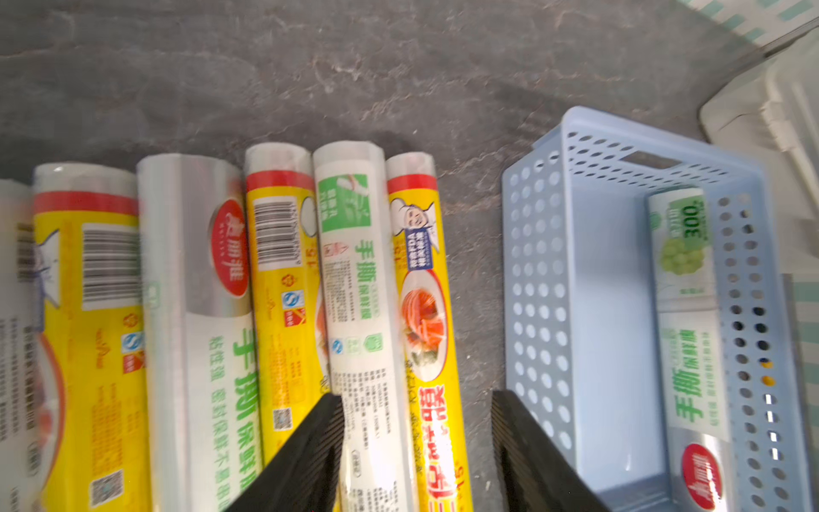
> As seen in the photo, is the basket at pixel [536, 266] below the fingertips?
no
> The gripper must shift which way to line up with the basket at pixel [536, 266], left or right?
right
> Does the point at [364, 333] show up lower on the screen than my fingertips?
no
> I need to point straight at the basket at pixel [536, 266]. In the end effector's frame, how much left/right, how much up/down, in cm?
right 9 and down 2
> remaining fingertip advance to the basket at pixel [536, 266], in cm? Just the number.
13
